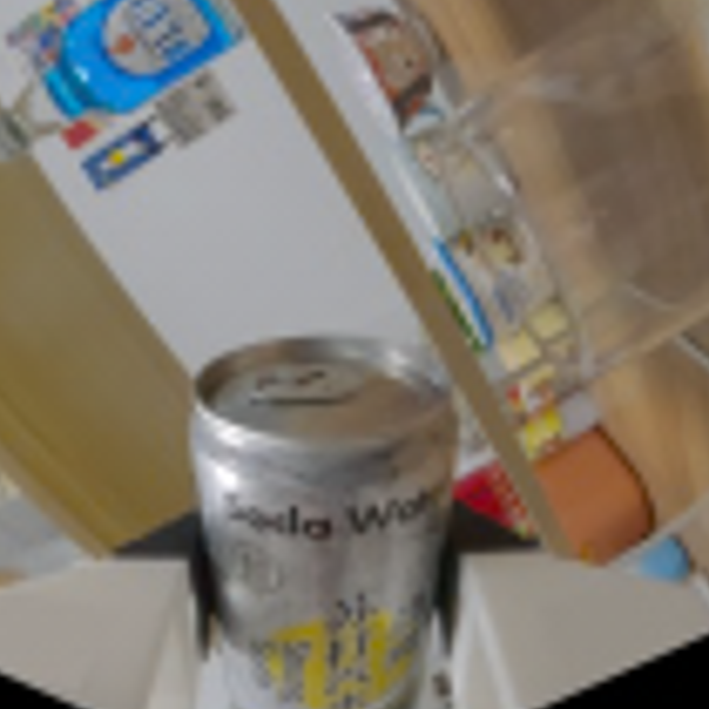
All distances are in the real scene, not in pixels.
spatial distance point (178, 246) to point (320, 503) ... 2044 mm
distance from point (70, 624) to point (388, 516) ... 58 mm
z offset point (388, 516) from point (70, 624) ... 20 mm
